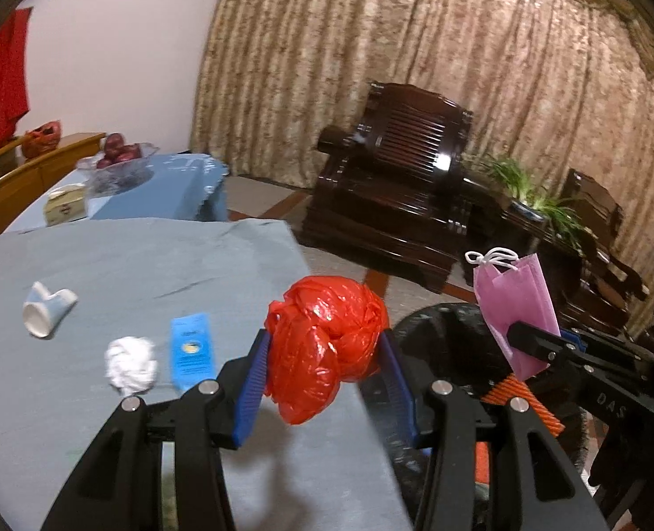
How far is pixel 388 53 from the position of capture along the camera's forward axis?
143.9 cm

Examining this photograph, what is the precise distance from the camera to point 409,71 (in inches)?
57.58

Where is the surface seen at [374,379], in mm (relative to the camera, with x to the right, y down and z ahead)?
(48, 114, 256)

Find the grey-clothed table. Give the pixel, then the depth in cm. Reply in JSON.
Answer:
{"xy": [124, 263], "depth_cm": 34.9}

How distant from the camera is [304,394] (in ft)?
0.33

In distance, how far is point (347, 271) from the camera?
133.7cm

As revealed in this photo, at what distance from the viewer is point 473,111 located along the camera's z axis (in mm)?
1490

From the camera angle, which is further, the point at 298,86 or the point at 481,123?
the point at 298,86

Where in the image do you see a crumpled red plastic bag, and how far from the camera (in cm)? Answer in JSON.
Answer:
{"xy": [326, 338], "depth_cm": 10.8}

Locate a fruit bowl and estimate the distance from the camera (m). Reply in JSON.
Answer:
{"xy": [118, 159], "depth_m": 0.538}

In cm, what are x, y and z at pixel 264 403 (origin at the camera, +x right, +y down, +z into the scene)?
(-6.1, 13.4, 23.8)

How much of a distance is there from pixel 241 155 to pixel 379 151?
1207 millimetres

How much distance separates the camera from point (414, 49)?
1.36 metres

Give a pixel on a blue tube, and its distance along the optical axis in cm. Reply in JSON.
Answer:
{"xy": [192, 349], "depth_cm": 26.0}

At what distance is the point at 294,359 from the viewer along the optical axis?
0.11 m

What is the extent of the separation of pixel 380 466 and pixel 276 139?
225.5cm

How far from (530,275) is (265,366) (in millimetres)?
165

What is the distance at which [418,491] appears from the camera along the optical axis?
0.15m

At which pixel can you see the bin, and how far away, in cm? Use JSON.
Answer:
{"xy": [447, 334], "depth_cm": 37.1}

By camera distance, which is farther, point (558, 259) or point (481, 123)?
point (481, 123)

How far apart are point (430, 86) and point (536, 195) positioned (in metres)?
1.00

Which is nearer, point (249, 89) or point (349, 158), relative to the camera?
point (349, 158)

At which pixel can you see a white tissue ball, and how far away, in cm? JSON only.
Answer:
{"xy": [130, 365], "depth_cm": 20.0}
